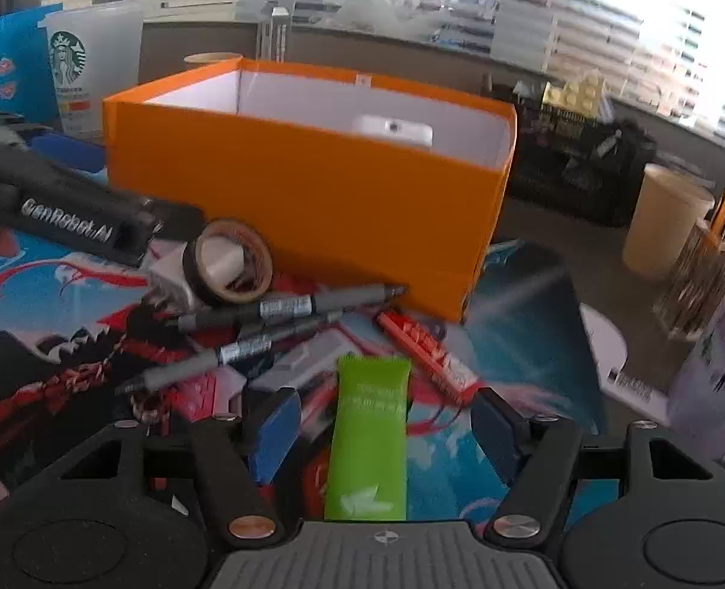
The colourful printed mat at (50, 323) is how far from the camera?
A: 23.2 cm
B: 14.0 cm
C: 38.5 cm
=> A
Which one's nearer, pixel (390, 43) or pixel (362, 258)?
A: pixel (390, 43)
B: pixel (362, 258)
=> B
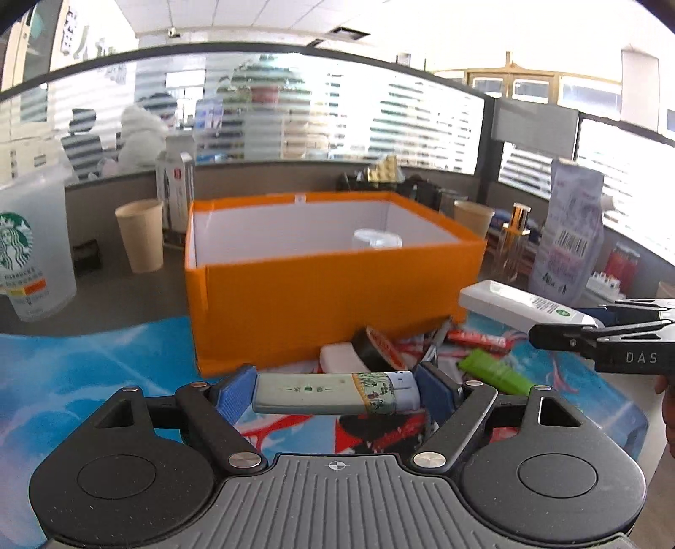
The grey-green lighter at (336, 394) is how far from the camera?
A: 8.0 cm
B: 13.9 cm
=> B
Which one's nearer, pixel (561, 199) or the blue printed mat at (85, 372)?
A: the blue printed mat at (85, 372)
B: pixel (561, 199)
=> A
